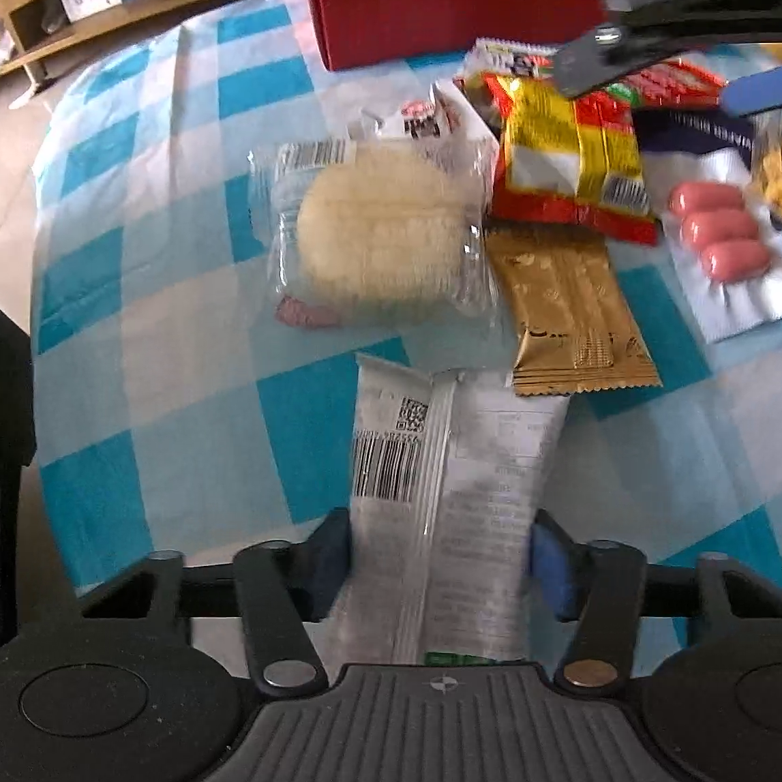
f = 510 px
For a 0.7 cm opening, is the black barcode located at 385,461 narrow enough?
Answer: No
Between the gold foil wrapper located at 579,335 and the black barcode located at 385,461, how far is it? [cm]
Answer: ~7.3 cm
